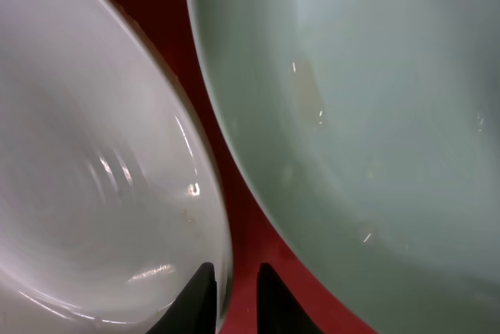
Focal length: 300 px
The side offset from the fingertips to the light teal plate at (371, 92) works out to 3.1 cm to the right.
